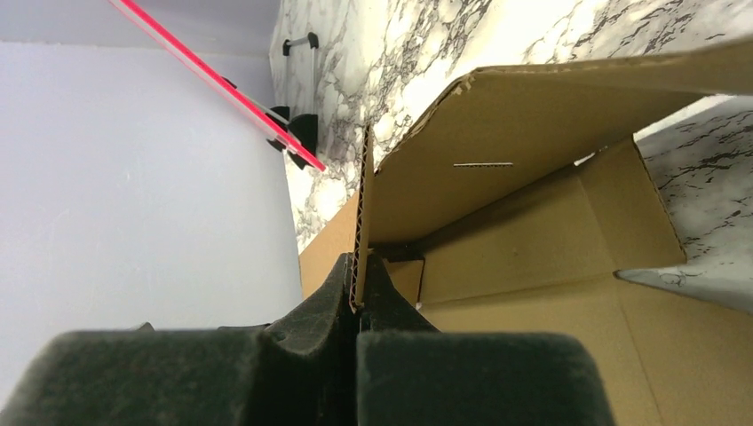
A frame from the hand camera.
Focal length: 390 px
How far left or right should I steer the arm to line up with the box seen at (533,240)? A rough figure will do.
8 cm right or so.
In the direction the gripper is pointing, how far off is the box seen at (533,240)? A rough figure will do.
3 cm.
